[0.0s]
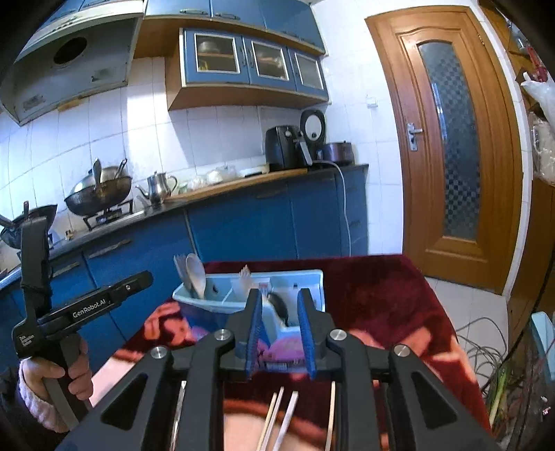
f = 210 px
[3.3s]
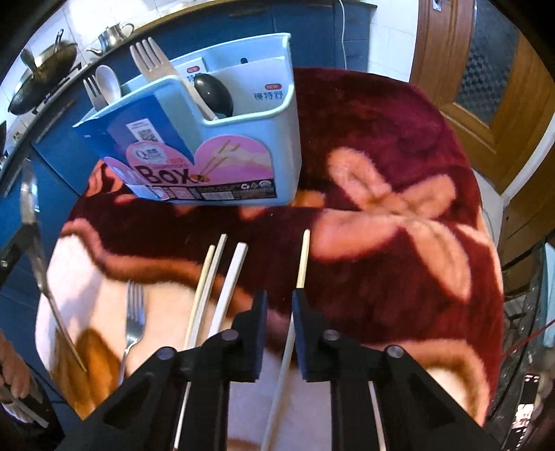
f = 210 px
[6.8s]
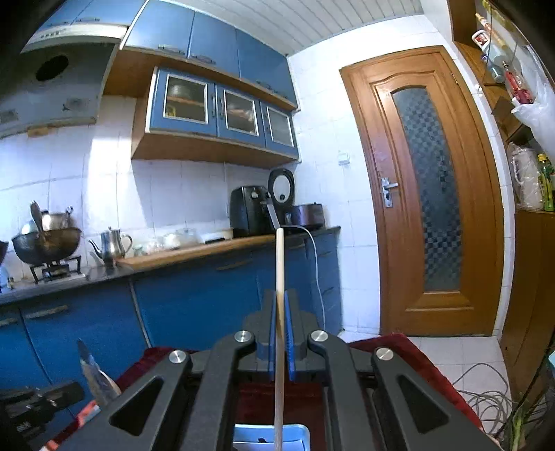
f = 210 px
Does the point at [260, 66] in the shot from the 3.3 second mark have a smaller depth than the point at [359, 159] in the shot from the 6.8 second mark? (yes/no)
Yes.
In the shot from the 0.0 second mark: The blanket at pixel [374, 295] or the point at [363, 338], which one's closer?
point at [363, 338]
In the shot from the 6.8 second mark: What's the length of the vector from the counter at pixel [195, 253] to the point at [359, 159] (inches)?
44.8
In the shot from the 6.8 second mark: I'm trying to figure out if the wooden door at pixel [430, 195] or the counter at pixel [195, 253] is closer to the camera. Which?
counter
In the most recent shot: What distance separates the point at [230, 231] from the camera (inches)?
41.5
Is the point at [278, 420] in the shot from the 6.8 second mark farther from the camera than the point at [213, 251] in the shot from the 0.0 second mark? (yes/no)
No.
